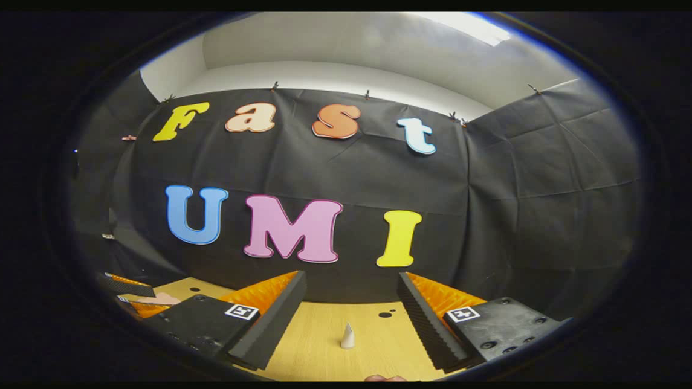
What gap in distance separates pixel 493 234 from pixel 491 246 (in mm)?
61

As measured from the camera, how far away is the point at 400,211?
0.711 meters

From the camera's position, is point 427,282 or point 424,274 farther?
point 424,274

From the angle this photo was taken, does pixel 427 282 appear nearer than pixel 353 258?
Yes

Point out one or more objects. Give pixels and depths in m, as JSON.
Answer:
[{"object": "white cone tube", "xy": [348, 336], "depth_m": 0.357}]

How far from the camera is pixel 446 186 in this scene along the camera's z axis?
29.62 inches

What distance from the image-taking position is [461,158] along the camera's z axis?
0.790 metres

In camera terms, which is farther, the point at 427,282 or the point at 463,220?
the point at 463,220

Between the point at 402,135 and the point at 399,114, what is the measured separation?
148 mm

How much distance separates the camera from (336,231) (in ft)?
2.214

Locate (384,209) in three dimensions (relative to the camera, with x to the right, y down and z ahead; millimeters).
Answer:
(148, 67, 703)

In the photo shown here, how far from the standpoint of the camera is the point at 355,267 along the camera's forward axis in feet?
2.227

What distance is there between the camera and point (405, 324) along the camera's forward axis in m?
0.544

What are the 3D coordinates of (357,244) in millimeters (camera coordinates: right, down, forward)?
(44, 219, 682)

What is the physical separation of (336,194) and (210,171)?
581 millimetres

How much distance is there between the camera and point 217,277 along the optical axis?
1.948ft

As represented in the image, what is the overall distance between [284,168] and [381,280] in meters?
0.655

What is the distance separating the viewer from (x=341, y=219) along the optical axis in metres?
0.680
